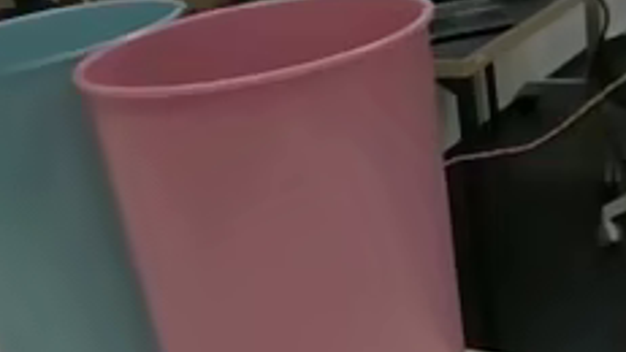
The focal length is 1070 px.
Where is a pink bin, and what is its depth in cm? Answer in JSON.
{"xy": [285, 217], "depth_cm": 43.1}
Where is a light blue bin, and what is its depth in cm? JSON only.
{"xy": [20, 174], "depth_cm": 52.7}
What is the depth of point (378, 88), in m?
0.425
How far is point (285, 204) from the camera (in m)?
0.428
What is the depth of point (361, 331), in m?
0.459
